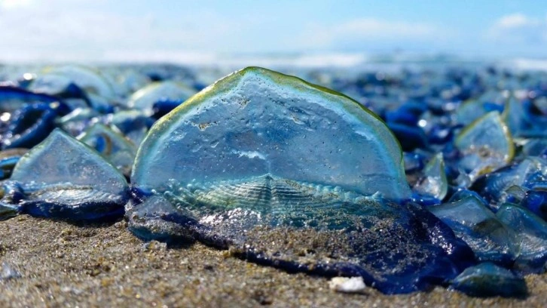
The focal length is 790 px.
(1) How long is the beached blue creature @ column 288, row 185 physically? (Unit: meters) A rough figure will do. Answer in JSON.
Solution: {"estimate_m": 0.06}
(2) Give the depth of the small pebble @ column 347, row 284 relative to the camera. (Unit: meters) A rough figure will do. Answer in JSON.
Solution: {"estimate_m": 0.12}
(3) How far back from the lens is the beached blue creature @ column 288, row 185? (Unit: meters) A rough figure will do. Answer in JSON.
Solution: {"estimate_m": 0.14}
